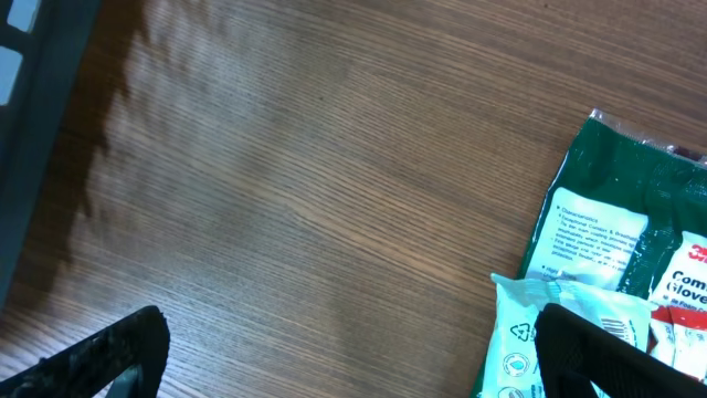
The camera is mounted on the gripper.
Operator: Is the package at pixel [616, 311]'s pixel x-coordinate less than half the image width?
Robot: no
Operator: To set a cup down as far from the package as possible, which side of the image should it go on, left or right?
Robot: left
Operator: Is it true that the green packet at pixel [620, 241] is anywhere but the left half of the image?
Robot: yes
